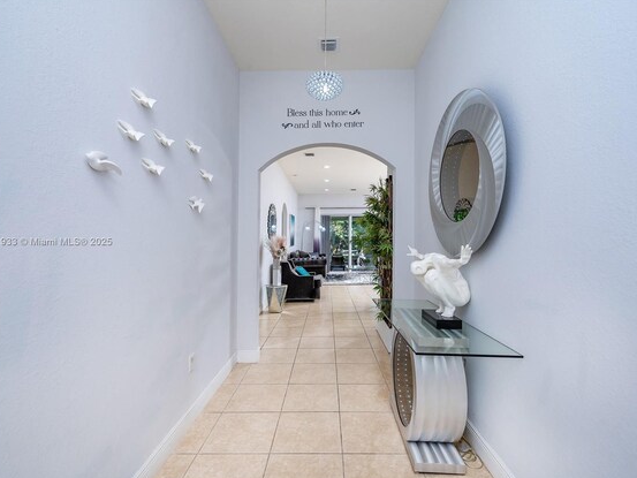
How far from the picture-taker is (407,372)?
231cm

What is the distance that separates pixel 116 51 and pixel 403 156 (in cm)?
275

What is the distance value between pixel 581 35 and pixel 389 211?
3.22 meters

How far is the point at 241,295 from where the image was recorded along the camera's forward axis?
11.6 feet

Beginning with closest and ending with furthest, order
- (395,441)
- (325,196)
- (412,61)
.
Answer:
(395,441) < (412,61) < (325,196)

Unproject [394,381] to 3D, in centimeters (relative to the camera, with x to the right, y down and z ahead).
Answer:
(61, 114, 243)

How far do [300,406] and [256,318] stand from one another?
1.22 meters

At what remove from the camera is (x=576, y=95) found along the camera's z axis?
3.79 ft

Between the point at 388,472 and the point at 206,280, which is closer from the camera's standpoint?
the point at 388,472

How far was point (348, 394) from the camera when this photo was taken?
2754mm

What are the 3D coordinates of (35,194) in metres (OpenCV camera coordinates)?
(-0.97, -0.15, 1.12)

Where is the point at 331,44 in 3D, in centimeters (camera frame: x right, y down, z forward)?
(13, -192, 309)

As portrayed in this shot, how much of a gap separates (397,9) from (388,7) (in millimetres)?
87

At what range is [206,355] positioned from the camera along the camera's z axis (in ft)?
8.68

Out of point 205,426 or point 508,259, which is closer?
point 508,259

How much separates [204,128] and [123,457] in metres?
2.26

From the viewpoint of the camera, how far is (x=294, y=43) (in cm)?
310

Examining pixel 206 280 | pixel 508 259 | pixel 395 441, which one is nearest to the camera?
pixel 508 259

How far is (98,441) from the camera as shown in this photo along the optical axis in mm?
1384

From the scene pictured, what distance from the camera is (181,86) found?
2.22m

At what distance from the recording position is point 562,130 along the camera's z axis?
4.02ft

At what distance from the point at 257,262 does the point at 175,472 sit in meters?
2.05

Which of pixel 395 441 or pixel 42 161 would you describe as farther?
pixel 395 441
